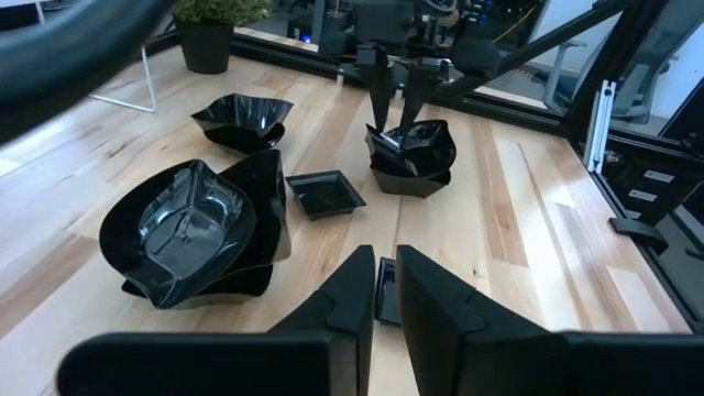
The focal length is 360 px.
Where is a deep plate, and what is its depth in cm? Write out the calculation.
Location: (238, 135)
Endpoints: (192, 118), (284, 129)
Size in pixels = √((284 − 192)² + (129 − 118)²) = 93 px
Real size ≈ 9.7 cm
Depth = focal length × real size / size in pixels = 360 × 9.7 / 93 = 37.5 cm
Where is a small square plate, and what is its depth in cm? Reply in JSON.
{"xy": [328, 197], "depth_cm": 36.1}
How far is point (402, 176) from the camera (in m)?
0.37
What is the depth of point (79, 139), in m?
0.37
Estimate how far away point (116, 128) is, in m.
0.40
